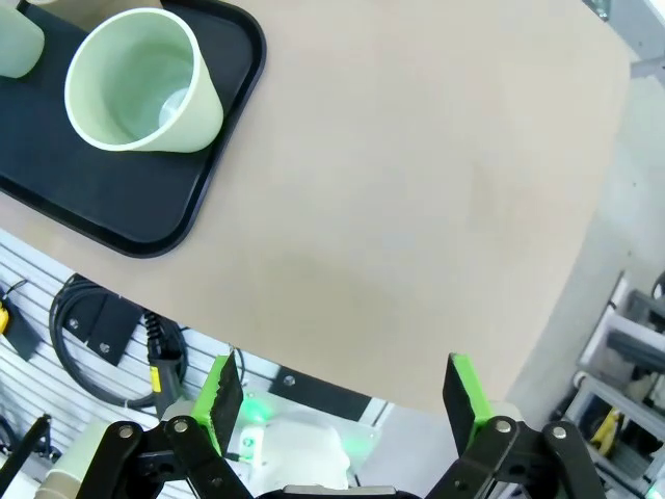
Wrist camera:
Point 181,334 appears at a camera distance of 50cm.
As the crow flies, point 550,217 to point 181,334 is 51cm.
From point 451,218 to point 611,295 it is 175cm.
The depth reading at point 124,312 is 48cm.
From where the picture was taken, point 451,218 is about 38cm away.
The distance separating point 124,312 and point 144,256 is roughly 20cm.
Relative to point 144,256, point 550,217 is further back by 7cm.
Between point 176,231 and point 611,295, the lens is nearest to point 176,231.
